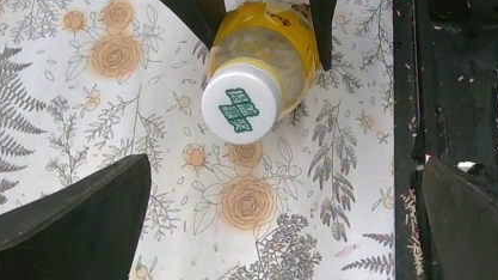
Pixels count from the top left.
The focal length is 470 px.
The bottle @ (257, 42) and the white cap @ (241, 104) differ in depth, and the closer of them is the white cap.
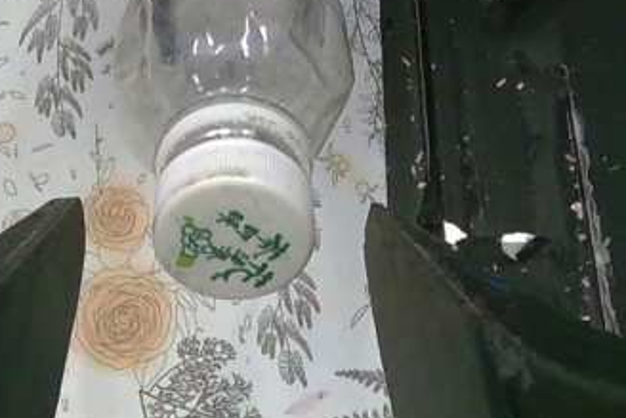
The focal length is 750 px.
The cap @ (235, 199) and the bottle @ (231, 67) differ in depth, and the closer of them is the cap.
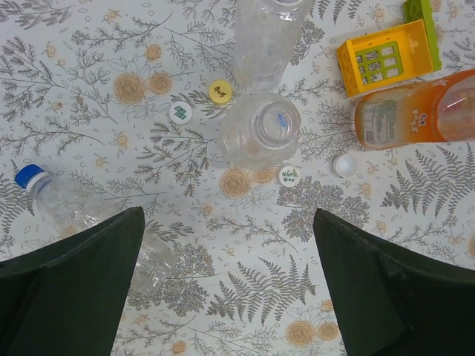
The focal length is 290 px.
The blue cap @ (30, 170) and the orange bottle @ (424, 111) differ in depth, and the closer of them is the orange bottle.
